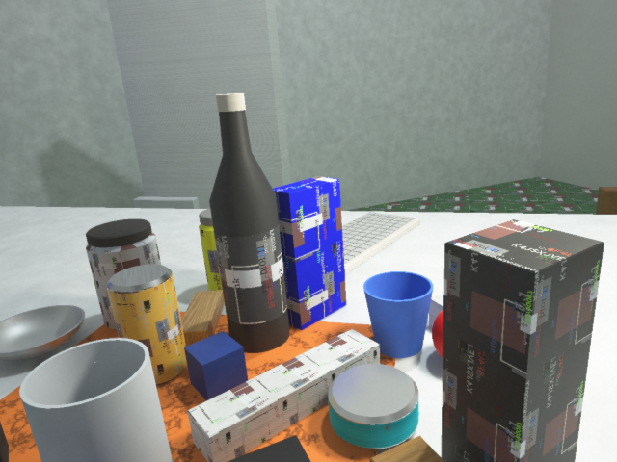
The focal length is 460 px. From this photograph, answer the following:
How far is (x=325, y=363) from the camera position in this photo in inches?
18.58

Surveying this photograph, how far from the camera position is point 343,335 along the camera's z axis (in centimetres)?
51.9

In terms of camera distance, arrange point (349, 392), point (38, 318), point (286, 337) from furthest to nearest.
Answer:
point (38, 318)
point (286, 337)
point (349, 392)

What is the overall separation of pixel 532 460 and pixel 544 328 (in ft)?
0.343

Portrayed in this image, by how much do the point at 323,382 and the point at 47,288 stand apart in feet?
1.920

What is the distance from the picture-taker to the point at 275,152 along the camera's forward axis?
194.2 cm

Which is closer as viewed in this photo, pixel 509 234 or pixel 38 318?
pixel 509 234

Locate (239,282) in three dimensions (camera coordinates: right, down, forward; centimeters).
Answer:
(-7.8, 5.9, 54.0)

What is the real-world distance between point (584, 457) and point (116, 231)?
575mm

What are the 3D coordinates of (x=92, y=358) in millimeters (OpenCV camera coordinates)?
(-182, 108, 405)

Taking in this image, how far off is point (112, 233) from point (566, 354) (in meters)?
0.536

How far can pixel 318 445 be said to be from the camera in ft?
1.368

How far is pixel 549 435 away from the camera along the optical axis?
31.5 cm

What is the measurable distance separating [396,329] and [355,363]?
0.215 feet

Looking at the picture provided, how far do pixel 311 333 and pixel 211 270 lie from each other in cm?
20.5

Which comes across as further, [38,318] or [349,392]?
[38,318]

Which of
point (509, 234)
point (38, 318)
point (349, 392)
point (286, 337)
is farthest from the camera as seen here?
point (38, 318)

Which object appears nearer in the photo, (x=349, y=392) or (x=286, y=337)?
(x=349, y=392)

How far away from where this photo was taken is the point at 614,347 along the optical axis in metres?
0.511

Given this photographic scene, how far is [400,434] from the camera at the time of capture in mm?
400

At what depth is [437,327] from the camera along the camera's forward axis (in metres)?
0.498

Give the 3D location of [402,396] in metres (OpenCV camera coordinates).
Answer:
(0.085, 0.150, 0.415)

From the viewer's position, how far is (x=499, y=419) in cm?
30.7
